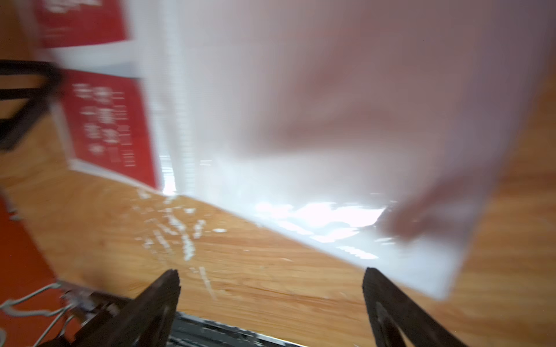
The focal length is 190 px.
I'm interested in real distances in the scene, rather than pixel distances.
The spot at pixel (393, 322) and the spot at pixel (467, 314) are 11.7 cm apart.
In this image, the depth of the spot at pixel (472, 115) is roughly 10.2 cm.
The spot at pixel (43, 170) sits 28.5 cm from the camera.
